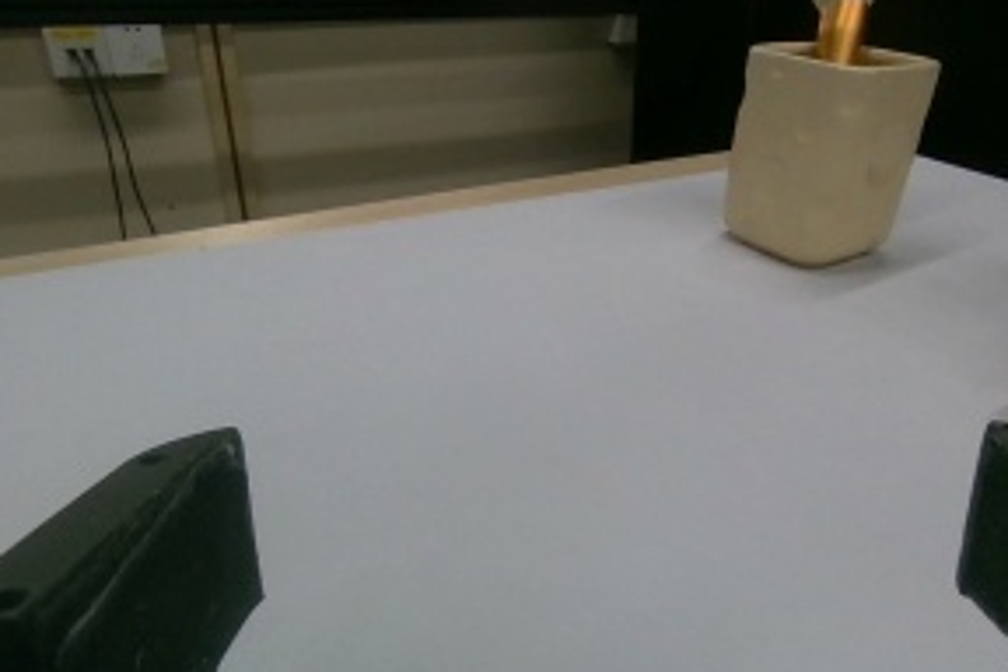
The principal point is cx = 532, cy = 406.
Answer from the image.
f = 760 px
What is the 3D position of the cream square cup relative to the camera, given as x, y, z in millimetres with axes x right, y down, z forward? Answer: (154, -148, 386)
